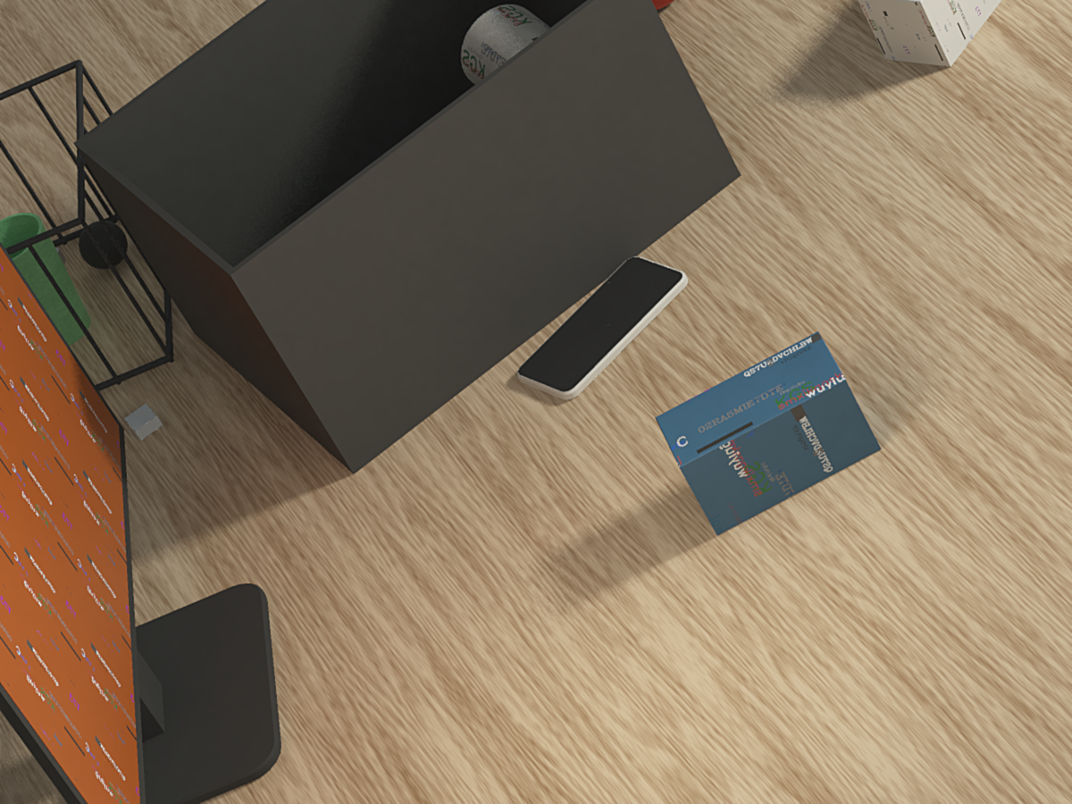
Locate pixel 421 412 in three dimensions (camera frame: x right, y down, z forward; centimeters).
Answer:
(-9.1, 0.8, 342.0)

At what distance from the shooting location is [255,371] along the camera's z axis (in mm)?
3492

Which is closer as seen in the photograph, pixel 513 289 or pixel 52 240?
pixel 513 289

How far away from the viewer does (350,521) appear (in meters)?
3.370

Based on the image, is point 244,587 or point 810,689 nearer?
point 810,689

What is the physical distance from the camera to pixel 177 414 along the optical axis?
3.572 metres

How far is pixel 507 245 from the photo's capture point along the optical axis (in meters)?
3.399

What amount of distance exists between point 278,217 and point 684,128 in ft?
1.296

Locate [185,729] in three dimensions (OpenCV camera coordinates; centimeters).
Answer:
(-26.5, 24.7, 325.2)

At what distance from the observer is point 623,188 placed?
11.263 ft

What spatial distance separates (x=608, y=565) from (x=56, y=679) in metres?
0.435

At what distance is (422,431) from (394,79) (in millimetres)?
372

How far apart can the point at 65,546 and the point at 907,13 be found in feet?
2.684

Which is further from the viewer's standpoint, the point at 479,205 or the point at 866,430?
the point at 479,205

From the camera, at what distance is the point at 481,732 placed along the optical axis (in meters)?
3.124

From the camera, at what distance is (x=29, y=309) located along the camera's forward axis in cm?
333.4

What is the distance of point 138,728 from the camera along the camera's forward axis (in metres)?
3.163
